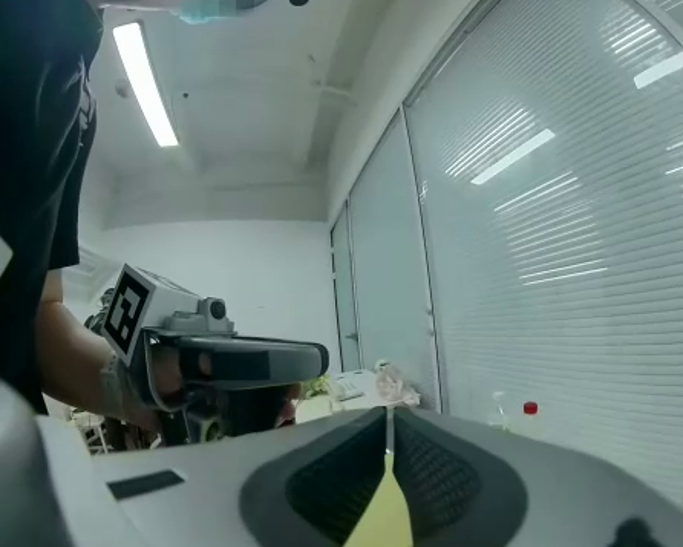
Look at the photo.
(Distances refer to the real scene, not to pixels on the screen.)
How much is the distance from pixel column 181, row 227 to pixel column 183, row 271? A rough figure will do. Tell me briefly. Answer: Somewhere around 0.6 m.
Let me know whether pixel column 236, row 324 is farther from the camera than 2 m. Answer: yes
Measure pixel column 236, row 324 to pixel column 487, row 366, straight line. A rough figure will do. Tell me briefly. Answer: 2.8 m or so.
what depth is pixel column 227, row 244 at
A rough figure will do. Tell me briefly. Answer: Around 2.9 m.
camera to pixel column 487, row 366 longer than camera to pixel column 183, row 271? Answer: no
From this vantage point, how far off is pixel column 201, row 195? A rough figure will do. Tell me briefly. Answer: That's 3.0 m.
